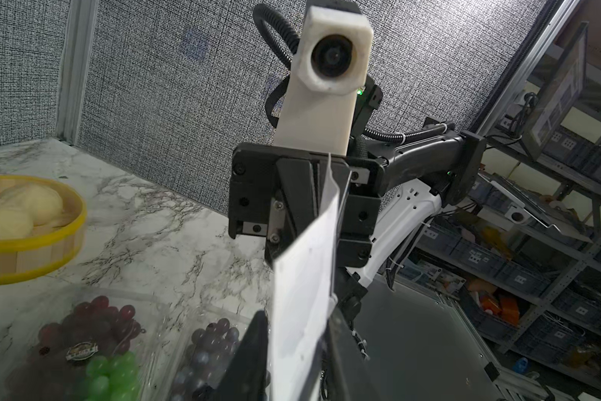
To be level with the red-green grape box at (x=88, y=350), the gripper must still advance 0.092 m.
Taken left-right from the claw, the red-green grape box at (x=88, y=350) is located 0.204 m left.
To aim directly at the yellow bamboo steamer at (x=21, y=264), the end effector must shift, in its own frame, down.
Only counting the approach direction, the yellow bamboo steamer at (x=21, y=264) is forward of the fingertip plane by 0.188 m.
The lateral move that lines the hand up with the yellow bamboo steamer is 0.354 m left.
